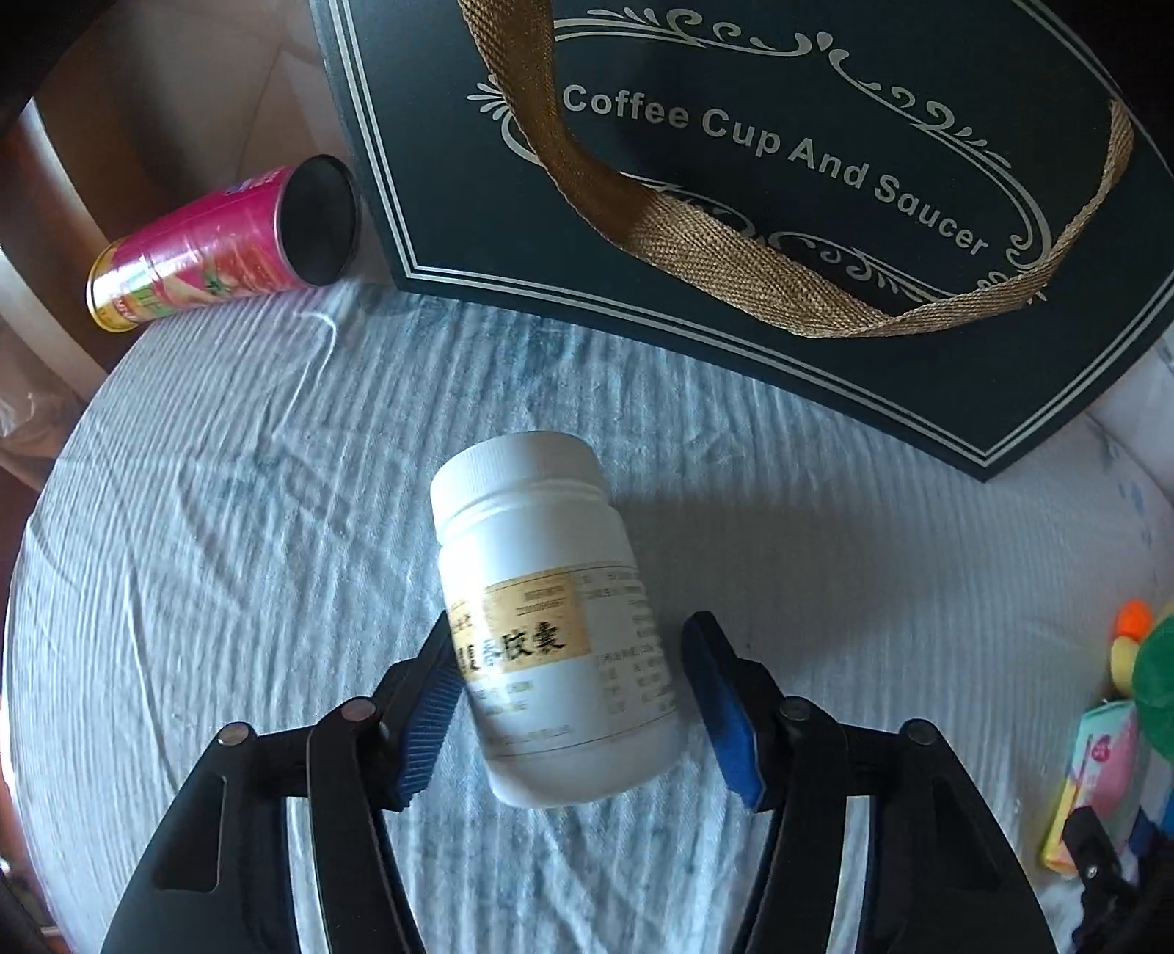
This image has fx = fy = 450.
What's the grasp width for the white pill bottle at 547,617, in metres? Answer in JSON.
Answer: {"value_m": 0.043}
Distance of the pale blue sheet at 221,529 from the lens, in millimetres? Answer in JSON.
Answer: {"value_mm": 133}
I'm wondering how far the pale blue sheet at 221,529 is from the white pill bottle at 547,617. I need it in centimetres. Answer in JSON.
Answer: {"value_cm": 14.0}
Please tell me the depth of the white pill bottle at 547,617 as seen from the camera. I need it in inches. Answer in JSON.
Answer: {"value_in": 3.3}
